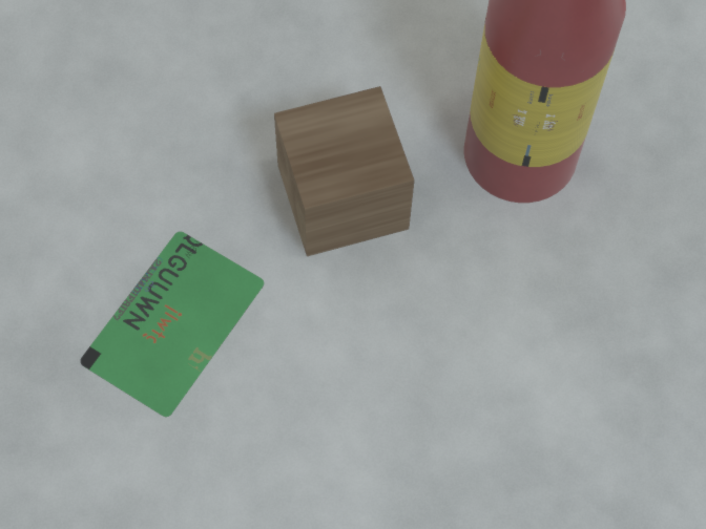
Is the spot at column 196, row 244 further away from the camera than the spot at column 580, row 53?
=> Yes.
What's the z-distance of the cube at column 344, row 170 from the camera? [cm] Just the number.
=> 69.5
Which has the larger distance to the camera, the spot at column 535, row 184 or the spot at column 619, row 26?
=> spot at column 535, row 184
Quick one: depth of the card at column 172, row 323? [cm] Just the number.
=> 72.0
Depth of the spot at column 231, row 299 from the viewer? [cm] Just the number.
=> 72.5
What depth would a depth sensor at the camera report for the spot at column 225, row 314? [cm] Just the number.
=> 72.2
